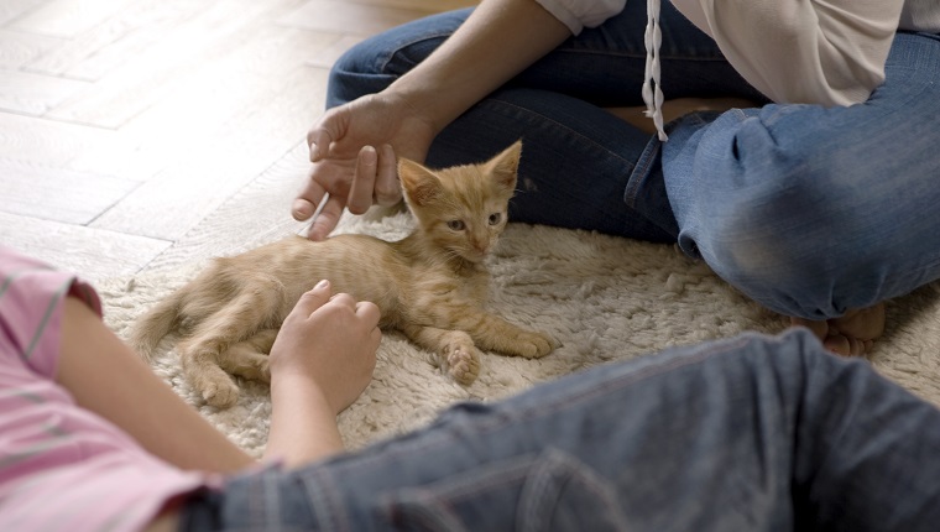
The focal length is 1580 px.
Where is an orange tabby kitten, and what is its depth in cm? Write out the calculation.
Location: (361, 269)
Opposite edges: (135, 347), (495, 243)
Size in pixels = √((495 − 135)² + (347 − 243)²) = 375 px
True size ≈ 25.0 cm
Depth = focal length × true size ÷ size in pixels = 1580 × 25.0 ÷ 375 = 105.3 cm
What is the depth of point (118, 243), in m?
1.182
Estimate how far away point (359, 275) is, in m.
1.052
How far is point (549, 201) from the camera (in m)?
1.166
